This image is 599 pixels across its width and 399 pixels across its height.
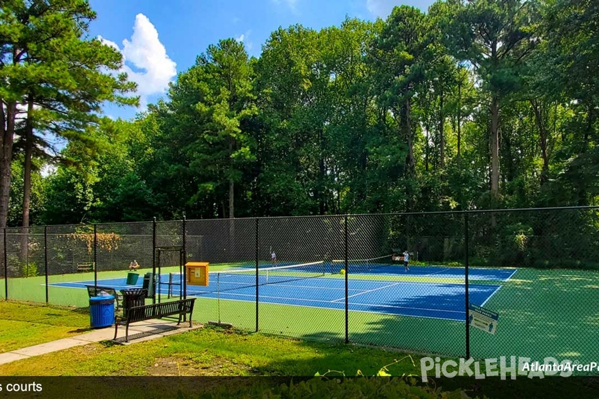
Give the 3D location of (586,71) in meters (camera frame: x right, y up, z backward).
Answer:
(13.64, 6.11, -19.81)

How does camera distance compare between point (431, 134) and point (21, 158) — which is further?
point (431, 134)

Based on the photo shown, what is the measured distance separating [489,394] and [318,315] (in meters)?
6.56

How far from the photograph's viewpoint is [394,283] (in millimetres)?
18453

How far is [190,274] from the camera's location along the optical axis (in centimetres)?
1029

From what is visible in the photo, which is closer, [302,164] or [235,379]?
[235,379]

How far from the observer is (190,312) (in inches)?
380

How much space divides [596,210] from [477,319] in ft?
52.0

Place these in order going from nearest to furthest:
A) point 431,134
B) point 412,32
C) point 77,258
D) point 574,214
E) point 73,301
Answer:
1. point 73,301
2. point 574,214
3. point 77,258
4. point 412,32
5. point 431,134

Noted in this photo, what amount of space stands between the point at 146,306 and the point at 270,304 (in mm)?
5595

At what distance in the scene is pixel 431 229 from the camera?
26.6 meters

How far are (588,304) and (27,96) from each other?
90.1 feet

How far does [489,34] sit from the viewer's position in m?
31.6

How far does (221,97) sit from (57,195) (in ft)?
59.1

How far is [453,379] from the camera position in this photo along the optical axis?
5785mm

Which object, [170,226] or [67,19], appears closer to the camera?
[67,19]

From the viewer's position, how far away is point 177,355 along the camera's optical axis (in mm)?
7312

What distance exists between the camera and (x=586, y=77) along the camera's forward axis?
20.0m

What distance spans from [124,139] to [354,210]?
63.1 ft

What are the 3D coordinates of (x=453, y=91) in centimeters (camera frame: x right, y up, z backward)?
(1480, 1039, -4003)

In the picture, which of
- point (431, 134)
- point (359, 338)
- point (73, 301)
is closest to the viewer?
point (359, 338)

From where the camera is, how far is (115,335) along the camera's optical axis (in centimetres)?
834

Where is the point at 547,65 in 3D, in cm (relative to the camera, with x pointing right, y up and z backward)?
(1262, 683, -2122)
